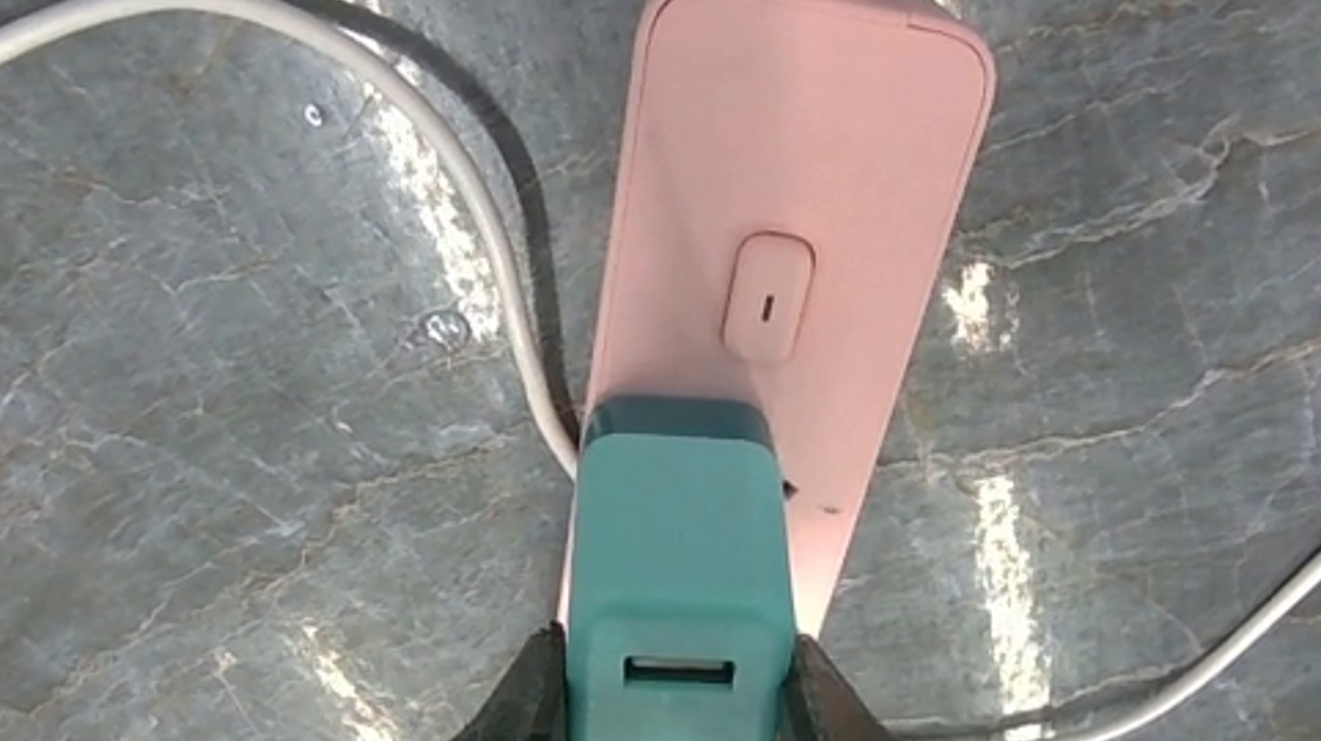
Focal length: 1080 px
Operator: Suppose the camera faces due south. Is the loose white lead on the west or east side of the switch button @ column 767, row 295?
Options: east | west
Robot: east
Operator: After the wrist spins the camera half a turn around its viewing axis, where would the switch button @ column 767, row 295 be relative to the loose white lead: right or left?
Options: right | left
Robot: left
